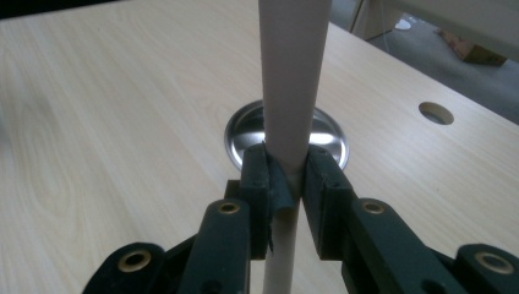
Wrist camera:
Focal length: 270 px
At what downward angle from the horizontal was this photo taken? roughly 50°
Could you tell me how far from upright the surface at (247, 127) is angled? roughly 86°
